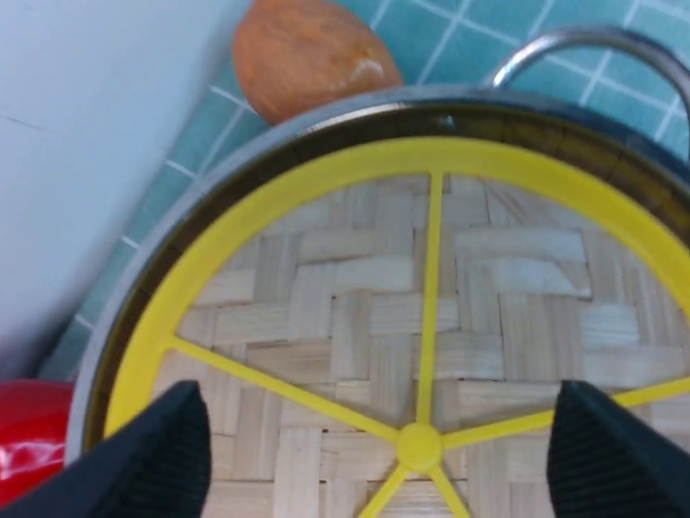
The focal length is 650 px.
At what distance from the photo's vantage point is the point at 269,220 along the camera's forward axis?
240 mm

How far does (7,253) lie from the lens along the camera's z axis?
0.909 feet

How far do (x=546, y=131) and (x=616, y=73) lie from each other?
95 mm

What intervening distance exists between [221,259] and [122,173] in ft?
0.356

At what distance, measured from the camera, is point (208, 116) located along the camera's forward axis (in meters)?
0.341

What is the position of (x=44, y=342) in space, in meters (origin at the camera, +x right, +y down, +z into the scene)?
(-0.148, 0.041, 0.325)

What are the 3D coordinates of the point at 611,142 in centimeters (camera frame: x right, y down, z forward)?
(8.9, -3.9, 21.7)

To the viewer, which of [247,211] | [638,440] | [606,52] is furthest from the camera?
[606,52]

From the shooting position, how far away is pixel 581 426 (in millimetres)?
101

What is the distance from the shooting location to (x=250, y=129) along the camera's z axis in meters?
0.332

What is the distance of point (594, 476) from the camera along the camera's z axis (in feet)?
0.316

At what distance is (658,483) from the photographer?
0.262 ft

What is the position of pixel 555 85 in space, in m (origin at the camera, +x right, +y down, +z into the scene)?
(0.096, -0.079, 0.294)

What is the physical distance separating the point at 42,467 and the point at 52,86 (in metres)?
0.149

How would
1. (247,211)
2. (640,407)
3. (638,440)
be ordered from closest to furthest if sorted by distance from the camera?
(638,440), (640,407), (247,211)

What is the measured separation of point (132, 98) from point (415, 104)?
0.143 m

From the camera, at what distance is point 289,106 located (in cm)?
27.3

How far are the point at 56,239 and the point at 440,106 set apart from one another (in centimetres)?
18.3

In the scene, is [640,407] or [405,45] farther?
[405,45]

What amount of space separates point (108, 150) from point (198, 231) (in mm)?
92

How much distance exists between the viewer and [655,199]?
0.214 m

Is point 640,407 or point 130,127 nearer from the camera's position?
point 640,407

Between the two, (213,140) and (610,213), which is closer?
(610,213)
